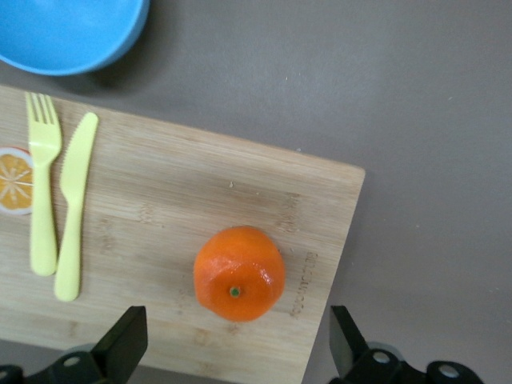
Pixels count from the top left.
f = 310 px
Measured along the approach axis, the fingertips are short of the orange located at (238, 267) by 0.061 m.
